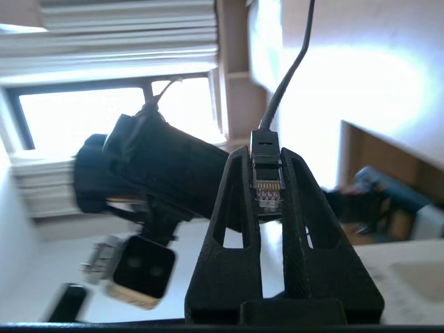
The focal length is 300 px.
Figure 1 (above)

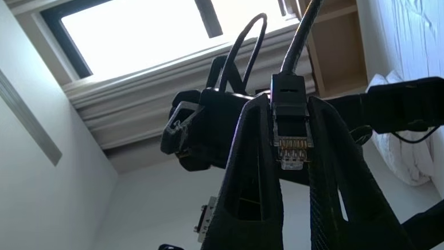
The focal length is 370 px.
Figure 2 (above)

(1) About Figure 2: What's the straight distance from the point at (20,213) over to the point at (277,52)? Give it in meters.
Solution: 1.85 meters
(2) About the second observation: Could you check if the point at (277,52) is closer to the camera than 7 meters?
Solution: Yes
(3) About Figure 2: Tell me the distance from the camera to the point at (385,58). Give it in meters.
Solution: 2.17 meters
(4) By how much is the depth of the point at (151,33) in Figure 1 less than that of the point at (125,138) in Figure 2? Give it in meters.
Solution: 0.76 meters
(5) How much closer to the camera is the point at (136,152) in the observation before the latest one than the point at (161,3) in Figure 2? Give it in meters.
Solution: 2.39 meters
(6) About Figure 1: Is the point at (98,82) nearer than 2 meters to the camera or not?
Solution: No
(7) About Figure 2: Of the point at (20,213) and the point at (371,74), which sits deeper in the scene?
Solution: The point at (371,74)
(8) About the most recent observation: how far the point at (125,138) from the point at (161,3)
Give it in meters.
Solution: 1.06 meters
